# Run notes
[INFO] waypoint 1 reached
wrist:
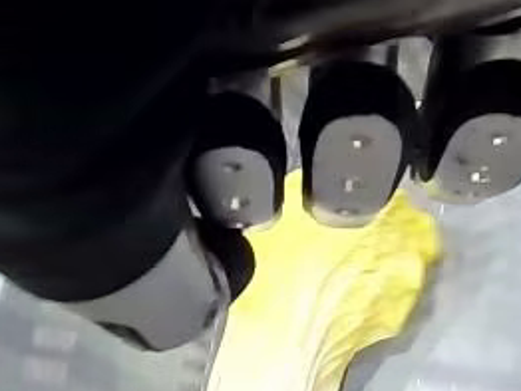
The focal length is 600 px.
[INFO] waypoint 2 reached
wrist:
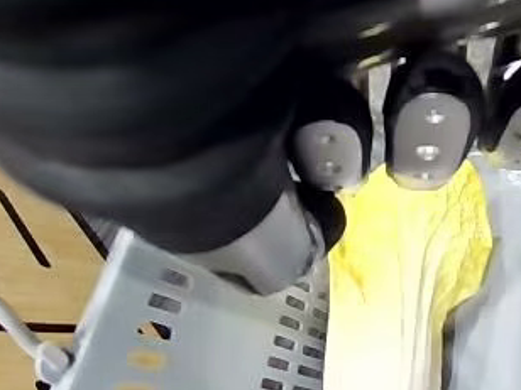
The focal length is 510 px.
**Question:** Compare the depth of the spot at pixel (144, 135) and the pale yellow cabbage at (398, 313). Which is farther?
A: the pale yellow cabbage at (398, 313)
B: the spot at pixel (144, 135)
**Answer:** A

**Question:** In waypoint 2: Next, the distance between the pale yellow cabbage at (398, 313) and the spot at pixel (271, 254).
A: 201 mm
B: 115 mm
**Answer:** A

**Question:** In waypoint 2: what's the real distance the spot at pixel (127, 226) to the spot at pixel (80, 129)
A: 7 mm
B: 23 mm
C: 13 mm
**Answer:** B

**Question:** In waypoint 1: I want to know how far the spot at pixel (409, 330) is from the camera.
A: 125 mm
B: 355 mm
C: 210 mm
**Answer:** B

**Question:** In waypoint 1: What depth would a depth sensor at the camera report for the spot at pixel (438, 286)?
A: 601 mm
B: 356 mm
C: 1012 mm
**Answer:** B

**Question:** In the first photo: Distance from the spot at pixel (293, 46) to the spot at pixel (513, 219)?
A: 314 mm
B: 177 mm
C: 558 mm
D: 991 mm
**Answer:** A

